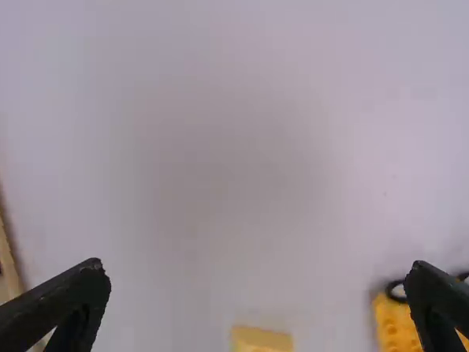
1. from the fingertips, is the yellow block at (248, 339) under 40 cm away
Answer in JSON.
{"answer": true}
